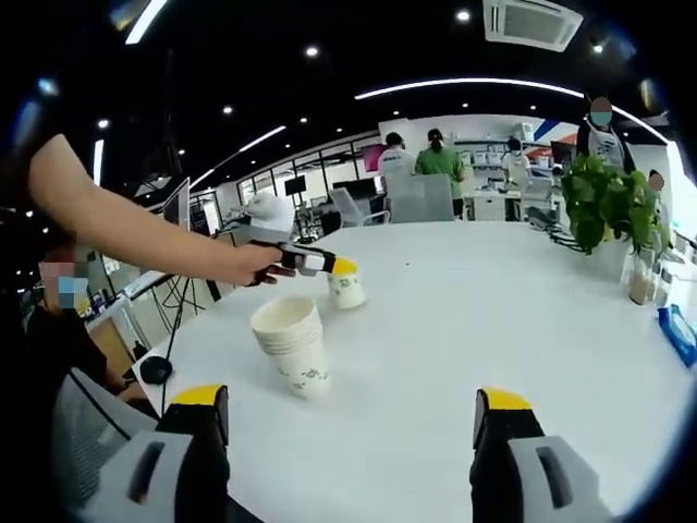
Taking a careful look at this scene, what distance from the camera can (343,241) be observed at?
99.7cm

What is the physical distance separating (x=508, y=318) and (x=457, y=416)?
0.661 feet

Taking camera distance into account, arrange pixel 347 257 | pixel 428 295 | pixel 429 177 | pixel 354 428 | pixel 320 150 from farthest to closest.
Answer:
1. pixel 320 150
2. pixel 429 177
3. pixel 347 257
4. pixel 428 295
5. pixel 354 428

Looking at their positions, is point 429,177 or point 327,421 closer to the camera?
point 327,421

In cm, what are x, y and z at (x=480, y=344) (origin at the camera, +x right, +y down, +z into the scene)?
(18.1, 8.9, 27.2)

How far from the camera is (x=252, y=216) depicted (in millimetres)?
303

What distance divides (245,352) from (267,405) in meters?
0.143

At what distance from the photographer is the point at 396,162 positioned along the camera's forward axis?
2.096 meters

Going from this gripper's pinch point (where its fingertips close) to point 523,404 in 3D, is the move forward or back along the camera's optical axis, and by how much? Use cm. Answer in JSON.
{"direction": "back", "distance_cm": 6.0}

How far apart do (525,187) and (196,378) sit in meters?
3.093

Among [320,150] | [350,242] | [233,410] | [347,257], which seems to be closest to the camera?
[233,410]

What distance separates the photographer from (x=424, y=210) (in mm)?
1493

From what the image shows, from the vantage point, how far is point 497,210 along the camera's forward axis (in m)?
2.218

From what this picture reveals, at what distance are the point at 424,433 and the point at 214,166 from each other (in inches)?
238.78

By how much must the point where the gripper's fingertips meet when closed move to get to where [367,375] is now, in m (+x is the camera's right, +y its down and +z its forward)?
(0.012, 0.064, 0.146)

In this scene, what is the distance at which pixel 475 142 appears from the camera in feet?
11.992

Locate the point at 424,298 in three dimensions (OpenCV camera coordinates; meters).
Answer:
(0.143, 0.033, 0.423)

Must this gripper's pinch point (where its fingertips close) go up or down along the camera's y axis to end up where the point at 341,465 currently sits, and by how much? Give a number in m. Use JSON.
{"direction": "down", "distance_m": 0.117}

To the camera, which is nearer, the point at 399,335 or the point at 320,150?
the point at 399,335

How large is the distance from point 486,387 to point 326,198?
5.337 metres

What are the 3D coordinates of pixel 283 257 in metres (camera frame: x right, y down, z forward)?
(-0.099, -0.035, 0.337)

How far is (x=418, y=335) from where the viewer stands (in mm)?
326

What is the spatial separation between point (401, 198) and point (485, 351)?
1478mm

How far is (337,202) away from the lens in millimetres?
2313

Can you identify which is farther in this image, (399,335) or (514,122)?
(514,122)

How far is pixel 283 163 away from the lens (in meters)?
5.020

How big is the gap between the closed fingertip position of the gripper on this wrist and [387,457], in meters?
0.116
